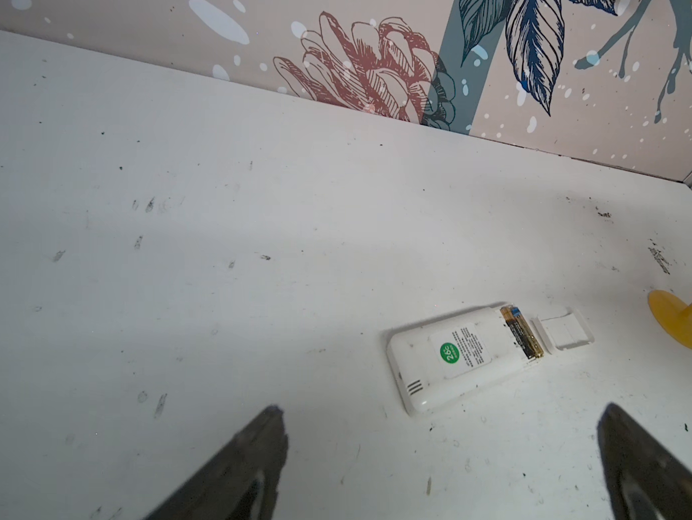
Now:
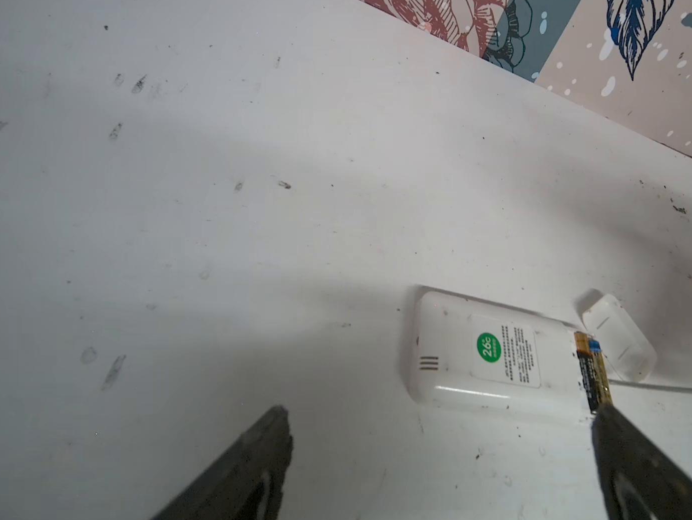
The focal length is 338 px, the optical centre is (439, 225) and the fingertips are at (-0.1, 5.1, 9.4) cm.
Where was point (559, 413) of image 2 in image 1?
[509, 371]
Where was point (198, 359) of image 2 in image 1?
[218, 390]
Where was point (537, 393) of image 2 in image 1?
[491, 366]
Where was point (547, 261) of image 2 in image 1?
[485, 277]
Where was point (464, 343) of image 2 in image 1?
[432, 359]
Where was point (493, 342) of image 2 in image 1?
[451, 348]
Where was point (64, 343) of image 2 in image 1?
[123, 390]
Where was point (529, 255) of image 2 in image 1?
[469, 275]
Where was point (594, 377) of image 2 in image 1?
[522, 333]
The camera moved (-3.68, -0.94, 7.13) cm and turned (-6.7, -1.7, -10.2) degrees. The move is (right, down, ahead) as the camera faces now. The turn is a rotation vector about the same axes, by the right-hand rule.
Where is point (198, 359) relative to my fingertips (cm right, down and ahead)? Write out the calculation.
In image 1: (218, 390)
Lens distortion: small, but non-square pixels can throw off triangulation
Depth by eye ≈ 14.0 cm
Right of the camera ≈ -10.0 cm
Down from the camera ≈ 5.2 cm
From the fingertips = (right, down, depth) - fingertips = (-10.0, 5.2, 14.0) - (-0.1, 5.1, 9.4) = (-9.9, 0.1, 4.6) cm
Is that point where the fingertips would close? no
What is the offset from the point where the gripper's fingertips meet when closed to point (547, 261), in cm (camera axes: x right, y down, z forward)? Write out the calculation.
In image 1: (485, 277)
Lens distortion: small
Corrected for the turn = (485, 277) rotated by (6.7, 1.7, 10.2) degrees = (488, 246)
Parallax in x = 488 - 547 = -59 px
Pixels from centre = 488 - 439 = 49 px
Depth = (focal length × move right - pixels from centre × move ahead) / parallax = (338 × (-3.68) - 49 × 7.13) / (-59) = (-1243.84 - 349.37) / (-59) = -1593.21 / (-59) = 27.0 cm
Right of the camera ≈ 8.6 cm
Down from the camera ≈ 2.6 cm
From the fingertips = (right, down, depth) - fingertips = (8.6, 2.6, 27.0) - (-0.1, 5.1, 9.4) = (8.7, -2.5, 17.6) cm
Is that point where the fingertips would close? no
